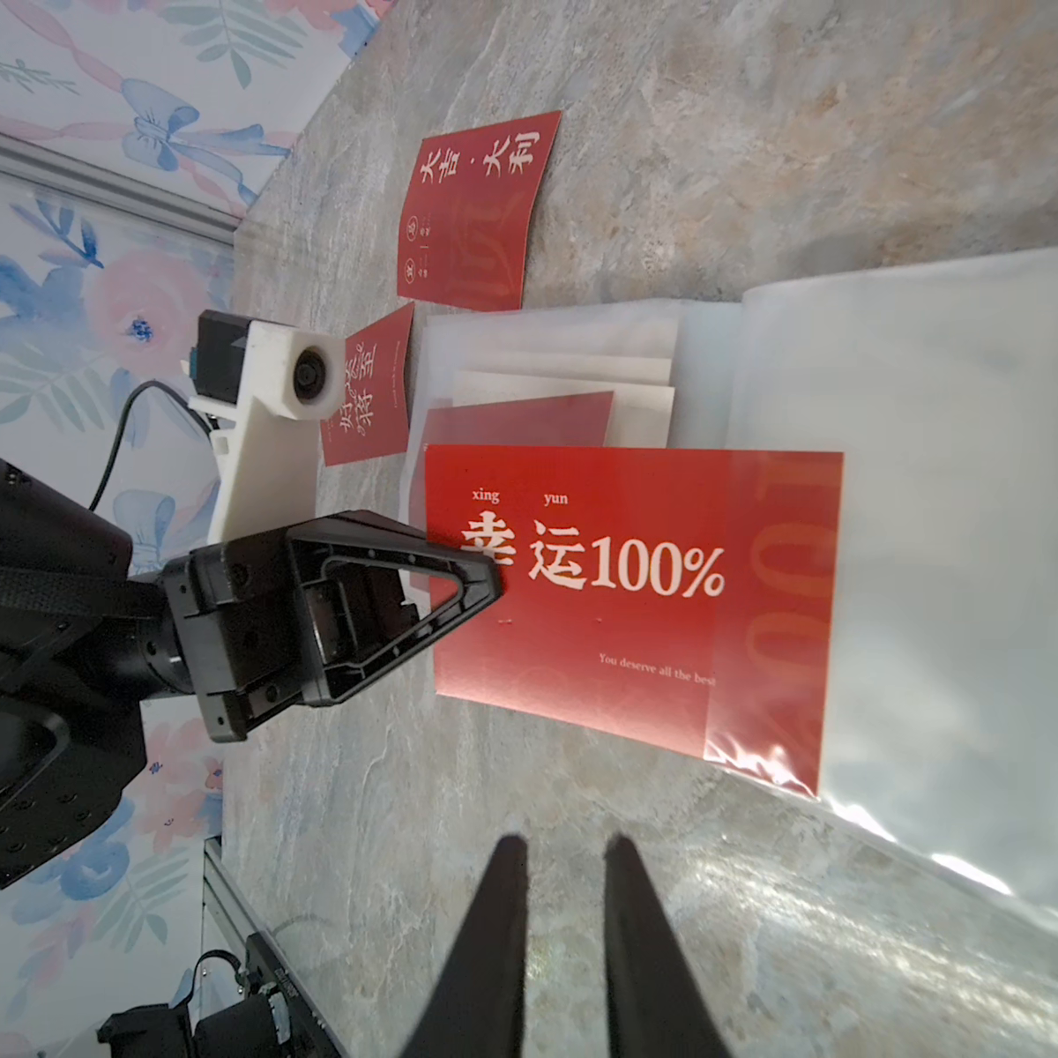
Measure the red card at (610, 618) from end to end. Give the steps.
Physical size ≈ 12.3 cm
Edges: (480, 615), (828, 624)
Size in pixels = sqrt((828 - 480)^2 + (624 - 615)^2) = 348 px
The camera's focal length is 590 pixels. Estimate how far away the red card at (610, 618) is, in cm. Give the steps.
Distance from the camera = focal length * physical size / size in pixels = 590 * 12.3 / 348 = 20.9 cm
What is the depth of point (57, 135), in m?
0.616
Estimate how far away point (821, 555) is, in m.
0.171
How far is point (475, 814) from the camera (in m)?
0.327
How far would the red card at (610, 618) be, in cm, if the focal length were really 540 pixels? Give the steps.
Distance from the camera = focal length * physical size / size in pixels = 540 * 12.3 / 348 = 19.1 cm
